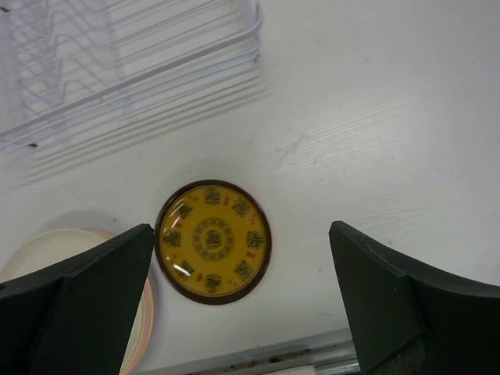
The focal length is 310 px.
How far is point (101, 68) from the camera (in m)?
0.456
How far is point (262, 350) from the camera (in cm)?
37.8
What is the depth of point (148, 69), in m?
0.441
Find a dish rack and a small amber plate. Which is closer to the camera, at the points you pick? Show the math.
Dish rack: at (89, 66), depth ≈ 46.0 cm
Small amber plate: at (212, 232), depth ≈ 38.5 cm
Comparison: 38.5 < 46.0
Closer: small amber plate
